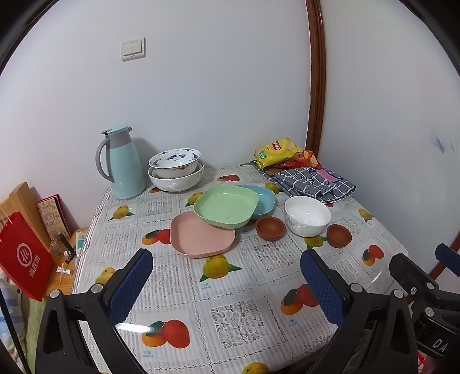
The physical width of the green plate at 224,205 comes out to 14 centimeters.
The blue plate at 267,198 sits 52 centimeters from the camera.
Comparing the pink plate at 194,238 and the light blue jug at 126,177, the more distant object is the light blue jug.
